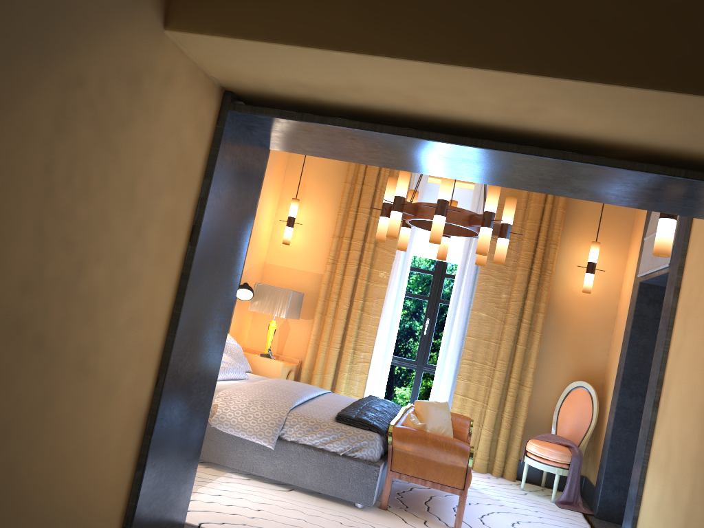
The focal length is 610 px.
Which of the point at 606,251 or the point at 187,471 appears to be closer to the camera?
the point at 187,471

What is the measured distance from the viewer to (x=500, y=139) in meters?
2.63

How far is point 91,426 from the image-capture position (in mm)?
2272

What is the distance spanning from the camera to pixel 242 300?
671 centimetres

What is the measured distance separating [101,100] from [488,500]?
4.56 meters

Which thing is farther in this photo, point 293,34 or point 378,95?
point 378,95

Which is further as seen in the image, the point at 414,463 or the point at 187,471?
the point at 414,463

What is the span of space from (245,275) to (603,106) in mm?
5027

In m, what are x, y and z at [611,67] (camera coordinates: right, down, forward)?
(0.81, -0.66, 1.91)

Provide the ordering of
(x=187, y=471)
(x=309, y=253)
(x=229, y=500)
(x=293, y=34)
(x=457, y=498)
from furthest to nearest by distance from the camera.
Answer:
(x=309, y=253) > (x=457, y=498) > (x=229, y=500) > (x=187, y=471) > (x=293, y=34)

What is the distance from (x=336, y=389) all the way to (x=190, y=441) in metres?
3.62

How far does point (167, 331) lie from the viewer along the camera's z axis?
8.83 feet

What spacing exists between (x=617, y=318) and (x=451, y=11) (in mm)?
5111

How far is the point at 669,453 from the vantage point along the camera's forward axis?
4.04 metres

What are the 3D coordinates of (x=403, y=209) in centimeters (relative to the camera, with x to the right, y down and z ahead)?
(39, -51, 461)

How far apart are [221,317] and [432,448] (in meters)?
1.95

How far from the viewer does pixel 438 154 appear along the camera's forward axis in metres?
2.73

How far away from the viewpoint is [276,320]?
704 centimetres

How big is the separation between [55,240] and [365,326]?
4957 mm

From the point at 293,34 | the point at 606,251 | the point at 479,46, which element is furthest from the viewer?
the point at 606,251

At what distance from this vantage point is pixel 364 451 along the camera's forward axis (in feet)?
14.0

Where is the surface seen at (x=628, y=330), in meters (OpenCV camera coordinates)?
(2.54, 0.49, 5.60)

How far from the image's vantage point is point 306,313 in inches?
275
